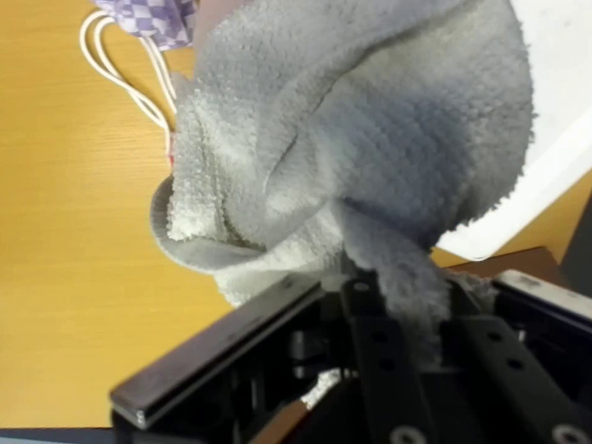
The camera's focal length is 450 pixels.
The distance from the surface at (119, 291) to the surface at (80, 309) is 4 inches.
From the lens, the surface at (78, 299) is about 30 inches away.
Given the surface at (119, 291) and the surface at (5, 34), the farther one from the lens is the surface at (119, 291).
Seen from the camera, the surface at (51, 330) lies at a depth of 32 inches.
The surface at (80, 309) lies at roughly 30 inches from the camera.
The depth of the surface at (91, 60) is 19 inches.
